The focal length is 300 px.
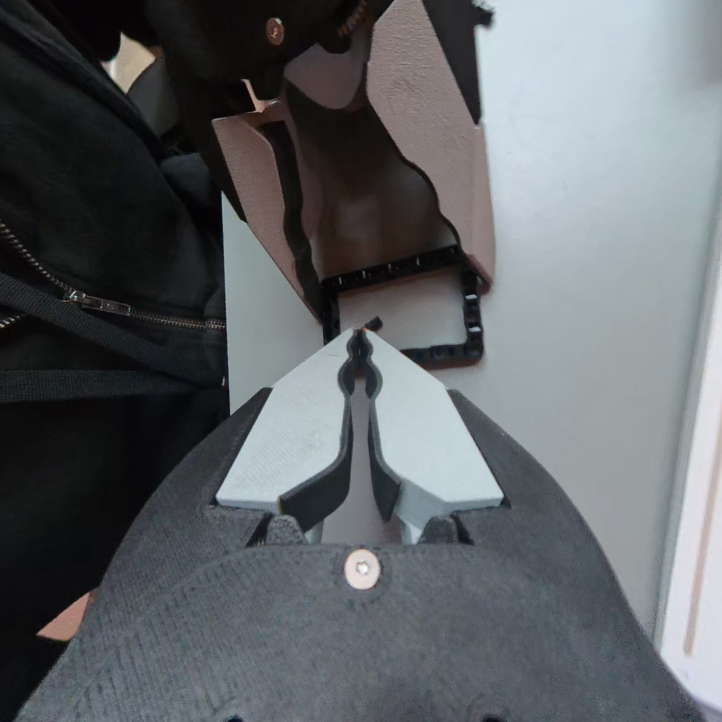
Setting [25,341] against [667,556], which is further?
[25,341]

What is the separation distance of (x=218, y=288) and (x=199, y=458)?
0.203 m

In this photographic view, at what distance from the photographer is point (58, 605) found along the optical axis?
19.2 cm

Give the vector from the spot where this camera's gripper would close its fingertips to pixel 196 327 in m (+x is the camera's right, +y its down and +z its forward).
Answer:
(-0.134, -0.013, 0.095)

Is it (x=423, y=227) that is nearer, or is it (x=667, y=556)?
(x=667, y=556)

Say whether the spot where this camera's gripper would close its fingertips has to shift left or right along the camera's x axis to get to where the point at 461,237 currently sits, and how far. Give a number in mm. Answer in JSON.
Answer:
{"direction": "right", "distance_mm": 42}

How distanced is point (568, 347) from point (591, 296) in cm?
2.3

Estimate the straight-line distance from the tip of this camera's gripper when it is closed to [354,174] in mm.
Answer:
104

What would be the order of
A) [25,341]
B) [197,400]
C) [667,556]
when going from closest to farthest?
[667,556], [25,341], [197,400]

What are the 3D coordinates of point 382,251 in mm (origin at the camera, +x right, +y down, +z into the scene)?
(13, -62, 173)

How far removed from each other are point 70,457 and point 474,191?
0.254 metres

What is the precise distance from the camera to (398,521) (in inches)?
6.39

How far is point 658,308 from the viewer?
118 millimetres

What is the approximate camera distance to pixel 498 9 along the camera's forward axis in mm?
149

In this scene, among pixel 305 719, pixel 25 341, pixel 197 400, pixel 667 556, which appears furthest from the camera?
pixel 197 400

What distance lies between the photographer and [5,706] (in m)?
0.173

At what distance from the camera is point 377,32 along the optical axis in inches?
3.61

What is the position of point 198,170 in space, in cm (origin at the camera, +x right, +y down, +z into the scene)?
(-12.4, -14.5, 23.0)

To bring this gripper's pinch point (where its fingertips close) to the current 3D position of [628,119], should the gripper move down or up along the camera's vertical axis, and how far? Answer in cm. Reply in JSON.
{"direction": "up", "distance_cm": 8.5}

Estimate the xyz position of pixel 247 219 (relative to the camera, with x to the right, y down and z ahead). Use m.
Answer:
(-0.054, -0.068, 0.146)

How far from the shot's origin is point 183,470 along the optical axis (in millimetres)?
70

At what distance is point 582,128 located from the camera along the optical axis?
13.1cm

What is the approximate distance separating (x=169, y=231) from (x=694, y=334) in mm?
311

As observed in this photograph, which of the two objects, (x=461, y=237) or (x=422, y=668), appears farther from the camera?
(x=461, y=237)

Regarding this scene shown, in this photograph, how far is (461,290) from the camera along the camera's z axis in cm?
14.8

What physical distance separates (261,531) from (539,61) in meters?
0.215

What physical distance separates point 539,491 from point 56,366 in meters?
0.235
